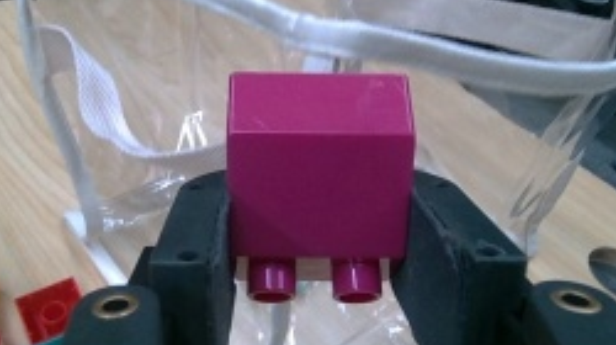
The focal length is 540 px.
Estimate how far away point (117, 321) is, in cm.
6.5
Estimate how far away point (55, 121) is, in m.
0.269
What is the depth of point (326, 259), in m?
0.098
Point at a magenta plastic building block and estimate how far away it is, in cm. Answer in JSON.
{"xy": [319, 126], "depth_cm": 9.3}
